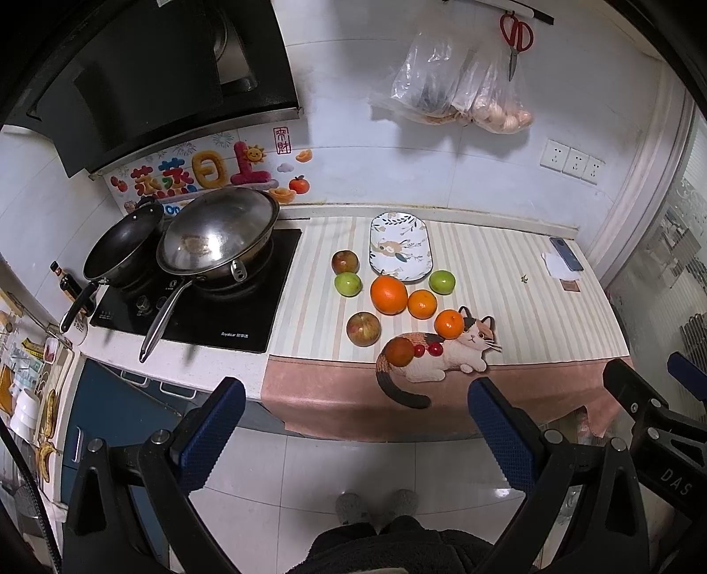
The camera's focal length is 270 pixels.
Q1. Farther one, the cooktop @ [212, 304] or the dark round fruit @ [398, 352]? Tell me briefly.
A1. The cooktop is deeper.

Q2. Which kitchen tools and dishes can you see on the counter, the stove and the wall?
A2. Two pans, a lid, a plate and scissors

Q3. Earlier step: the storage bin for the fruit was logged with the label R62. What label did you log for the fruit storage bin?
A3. R62

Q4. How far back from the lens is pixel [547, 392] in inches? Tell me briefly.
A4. Roughly 18.1 inches from the viewpoint.

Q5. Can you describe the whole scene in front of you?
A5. You are in a kitchen, facing a counter with a black cooktop on the left that holds two pans, one of them covered with a lid. On the striped cloth to the right are assorted fruits, a patterned plate, a cat-shaped item and a phone. Plastic bags and red-handled scissors hang on the wall above, and dark gripper arms frame the view.

